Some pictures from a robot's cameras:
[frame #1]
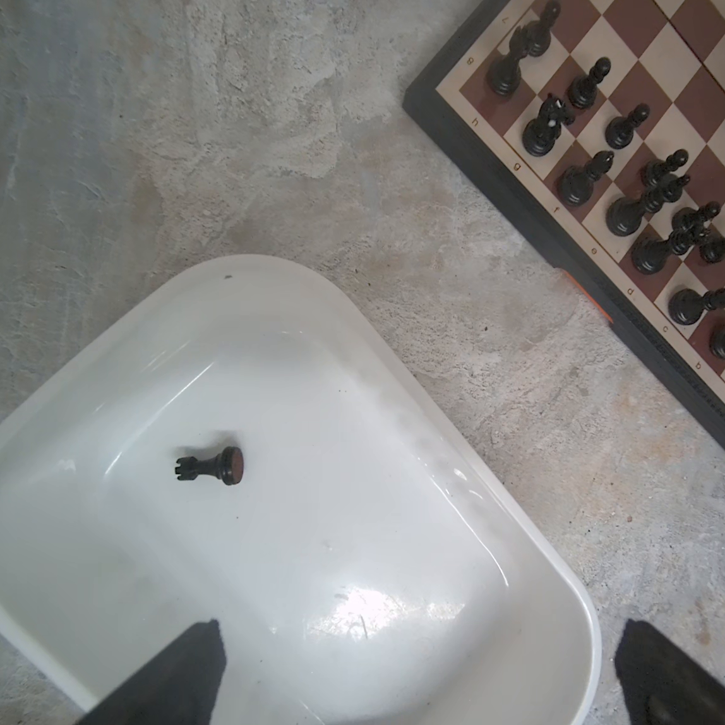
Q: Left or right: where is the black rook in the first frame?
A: Left.
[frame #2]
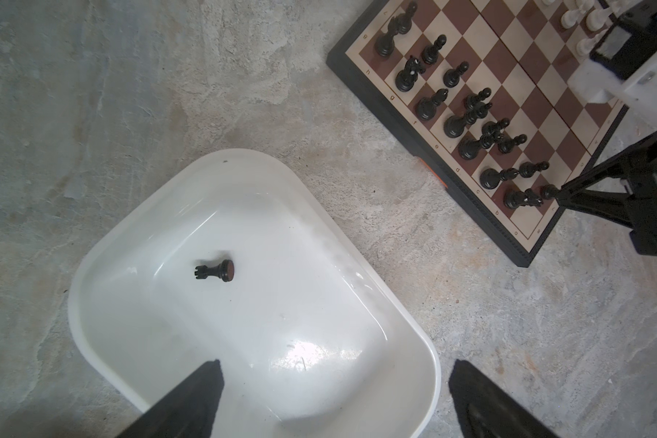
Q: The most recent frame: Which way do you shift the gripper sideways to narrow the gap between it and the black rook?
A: Left.
